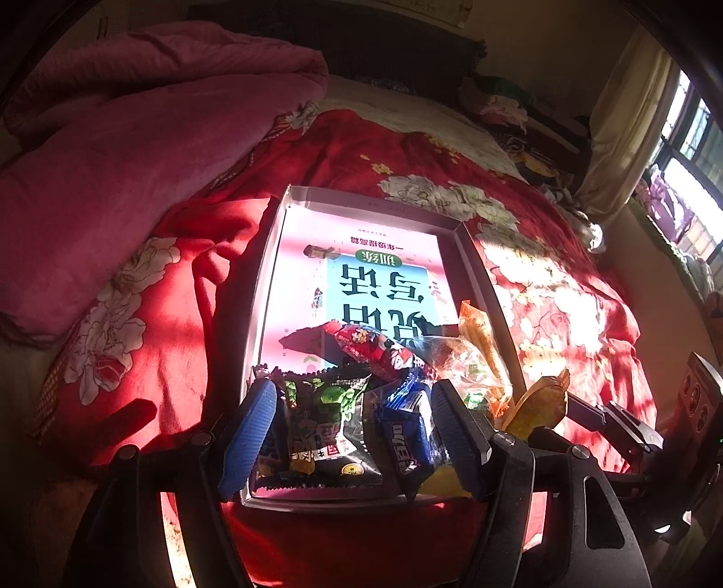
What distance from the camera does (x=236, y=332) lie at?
20.4cm

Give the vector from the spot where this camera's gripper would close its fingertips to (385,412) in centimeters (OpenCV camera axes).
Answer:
(1.7, 2.2, 1.7)

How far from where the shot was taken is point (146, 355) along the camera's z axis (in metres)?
0.178

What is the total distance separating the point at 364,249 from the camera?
29.3 centimetres

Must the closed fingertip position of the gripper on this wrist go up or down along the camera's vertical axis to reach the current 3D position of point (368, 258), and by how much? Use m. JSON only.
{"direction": "up", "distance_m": 0.088}

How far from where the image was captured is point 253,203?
263 mm

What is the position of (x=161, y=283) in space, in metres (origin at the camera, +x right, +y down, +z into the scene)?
(-0.184, -0.025, 0.217)

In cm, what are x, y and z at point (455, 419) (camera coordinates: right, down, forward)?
(3.4, 3.8, 8.7)

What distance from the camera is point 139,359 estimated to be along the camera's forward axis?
0.569 feet

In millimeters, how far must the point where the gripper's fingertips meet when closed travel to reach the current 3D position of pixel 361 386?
17

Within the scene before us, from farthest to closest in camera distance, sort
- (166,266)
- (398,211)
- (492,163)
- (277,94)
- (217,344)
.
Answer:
(492,163) → (277,94) → (398,211) → (166,266) → (217,344)

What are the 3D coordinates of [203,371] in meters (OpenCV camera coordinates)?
(-0.111, 0.045, 0.179)

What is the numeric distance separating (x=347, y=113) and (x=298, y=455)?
674 millimetres

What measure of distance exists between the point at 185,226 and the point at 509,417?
1.121 feet

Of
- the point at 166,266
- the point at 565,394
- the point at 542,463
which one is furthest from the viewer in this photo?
the point at 166,266

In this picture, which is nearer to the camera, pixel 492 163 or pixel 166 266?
pixel 166 266

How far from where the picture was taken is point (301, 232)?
28.1 centimetres

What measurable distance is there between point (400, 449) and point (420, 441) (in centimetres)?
1.3

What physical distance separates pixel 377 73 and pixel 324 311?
6.267ft

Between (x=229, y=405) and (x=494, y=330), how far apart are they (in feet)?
0.818

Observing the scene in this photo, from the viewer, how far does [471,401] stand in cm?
15.9

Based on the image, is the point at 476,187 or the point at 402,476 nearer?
the point at 402,476

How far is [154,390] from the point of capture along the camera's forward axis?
165mm

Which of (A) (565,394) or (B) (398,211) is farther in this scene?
(B) (398,211)

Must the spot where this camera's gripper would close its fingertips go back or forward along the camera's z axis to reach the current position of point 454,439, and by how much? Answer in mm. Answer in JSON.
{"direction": "back", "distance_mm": 45}

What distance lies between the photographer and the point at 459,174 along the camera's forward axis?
51.8 centimetres

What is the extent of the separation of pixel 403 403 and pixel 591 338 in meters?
0.368
